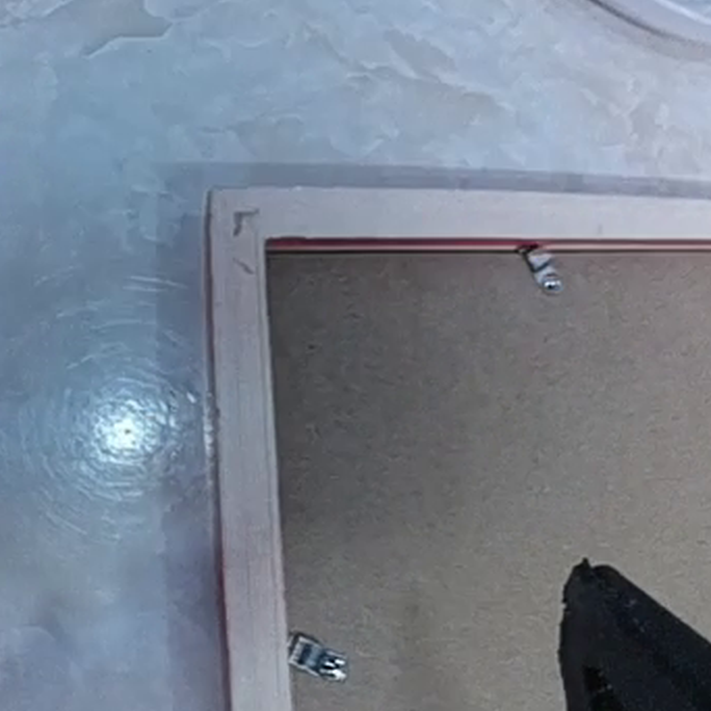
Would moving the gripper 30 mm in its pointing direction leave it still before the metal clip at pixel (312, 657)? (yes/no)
Yes.

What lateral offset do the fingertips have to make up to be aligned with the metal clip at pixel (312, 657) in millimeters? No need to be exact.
right: 14

